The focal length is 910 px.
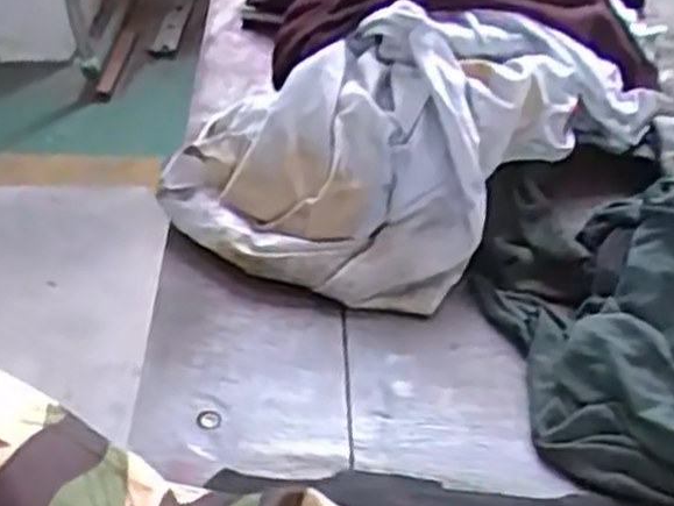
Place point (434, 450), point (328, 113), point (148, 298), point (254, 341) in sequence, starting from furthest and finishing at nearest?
point (148, 298)
point (328, 113)
point (254, 341)
point (434, 450)

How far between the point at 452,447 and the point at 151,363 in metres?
0.164

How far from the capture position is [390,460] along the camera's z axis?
1.419 feet

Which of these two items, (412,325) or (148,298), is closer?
(412,325)

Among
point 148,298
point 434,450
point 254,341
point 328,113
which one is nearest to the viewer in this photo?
point 434,450

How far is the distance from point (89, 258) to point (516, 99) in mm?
1349

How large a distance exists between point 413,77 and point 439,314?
142 mm

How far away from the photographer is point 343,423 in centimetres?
44.5

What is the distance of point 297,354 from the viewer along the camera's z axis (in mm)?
482

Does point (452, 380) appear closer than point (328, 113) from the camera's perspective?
Yes

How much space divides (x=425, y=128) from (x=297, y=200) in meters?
0.086

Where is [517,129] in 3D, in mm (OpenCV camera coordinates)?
(110, -75, 551)

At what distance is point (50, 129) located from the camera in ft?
5.990

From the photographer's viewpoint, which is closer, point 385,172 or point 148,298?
point 385,172

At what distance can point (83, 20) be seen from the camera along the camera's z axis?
1.760 m

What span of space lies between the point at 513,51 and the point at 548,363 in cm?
21.8

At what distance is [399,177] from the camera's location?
0.529 m

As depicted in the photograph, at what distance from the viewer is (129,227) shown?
169.3cm

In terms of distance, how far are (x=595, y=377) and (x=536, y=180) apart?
0.548 feet

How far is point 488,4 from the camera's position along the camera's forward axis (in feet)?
1.969

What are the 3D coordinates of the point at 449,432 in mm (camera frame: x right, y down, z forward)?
(56, 88, 445)

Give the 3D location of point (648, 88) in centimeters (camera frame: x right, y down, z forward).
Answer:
(22.6, -11.9, 65.6)

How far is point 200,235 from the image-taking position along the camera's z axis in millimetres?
534
